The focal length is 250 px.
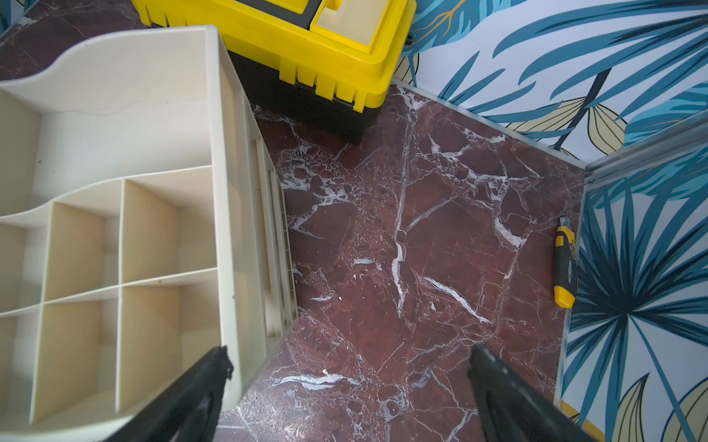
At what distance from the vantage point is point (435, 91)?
0.53 metres

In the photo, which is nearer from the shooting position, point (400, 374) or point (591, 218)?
point (400, 374)

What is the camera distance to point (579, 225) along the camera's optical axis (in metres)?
0.48

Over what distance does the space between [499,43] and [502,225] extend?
289 mm

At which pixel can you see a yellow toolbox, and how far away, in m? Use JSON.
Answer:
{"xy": [325, 46], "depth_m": 0.296}

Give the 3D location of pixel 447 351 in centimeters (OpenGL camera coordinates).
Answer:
(16.0, -20.1, -40.0)

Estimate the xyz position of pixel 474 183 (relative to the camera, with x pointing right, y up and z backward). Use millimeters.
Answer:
(242, 62, -477)

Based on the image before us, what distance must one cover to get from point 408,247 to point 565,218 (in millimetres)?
316

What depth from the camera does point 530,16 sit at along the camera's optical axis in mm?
365

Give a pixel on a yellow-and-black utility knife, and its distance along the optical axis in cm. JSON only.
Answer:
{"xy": [565, 264], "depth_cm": 43.3}

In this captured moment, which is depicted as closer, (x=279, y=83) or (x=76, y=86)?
(x=76, y=86)

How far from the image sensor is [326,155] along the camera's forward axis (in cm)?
45.9

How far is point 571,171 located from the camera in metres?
0.51

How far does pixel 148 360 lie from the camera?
5.19 inches

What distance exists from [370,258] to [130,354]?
0.33 metres

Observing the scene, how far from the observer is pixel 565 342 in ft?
1.40

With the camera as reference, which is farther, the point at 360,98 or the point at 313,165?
the point at 313,165

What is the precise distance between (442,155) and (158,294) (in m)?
0.47

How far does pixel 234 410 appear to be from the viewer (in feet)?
1.15
